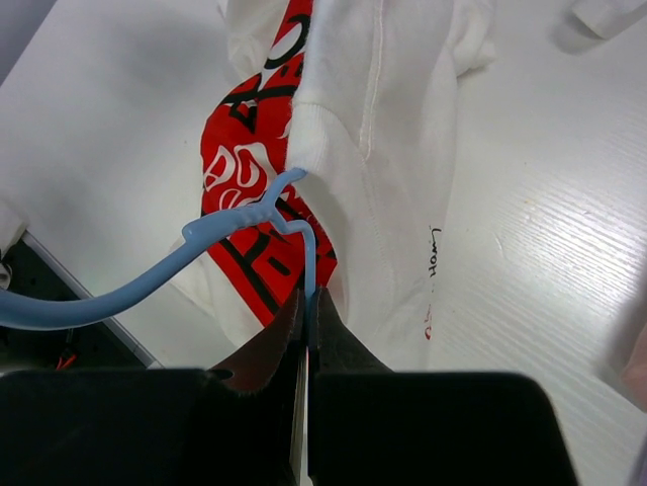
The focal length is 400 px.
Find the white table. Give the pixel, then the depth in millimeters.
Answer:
[546,263], 258 millimeters

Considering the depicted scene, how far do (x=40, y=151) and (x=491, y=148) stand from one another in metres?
0.429

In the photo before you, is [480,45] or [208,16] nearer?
[480,45]

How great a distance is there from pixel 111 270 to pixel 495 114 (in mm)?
340

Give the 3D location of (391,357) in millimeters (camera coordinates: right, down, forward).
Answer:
(42, 71, 252)

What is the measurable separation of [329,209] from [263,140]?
0.121m

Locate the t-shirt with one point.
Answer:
(389,152)

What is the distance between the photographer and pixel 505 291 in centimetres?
26.2

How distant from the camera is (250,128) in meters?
0.256

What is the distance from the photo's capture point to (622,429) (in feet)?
0.760

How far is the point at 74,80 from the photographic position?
410 mm

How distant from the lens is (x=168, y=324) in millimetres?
328

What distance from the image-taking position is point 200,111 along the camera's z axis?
0.356 m

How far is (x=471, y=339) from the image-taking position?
0.263 metres

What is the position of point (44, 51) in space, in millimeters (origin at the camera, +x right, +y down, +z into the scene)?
(-306, -212, 431)

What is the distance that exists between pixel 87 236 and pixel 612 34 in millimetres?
447

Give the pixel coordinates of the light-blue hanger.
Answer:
[152, 285]

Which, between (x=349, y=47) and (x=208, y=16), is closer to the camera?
(x=349, y=47)

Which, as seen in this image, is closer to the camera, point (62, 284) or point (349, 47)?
point (349, 47)

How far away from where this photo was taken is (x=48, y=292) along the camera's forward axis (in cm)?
36.6
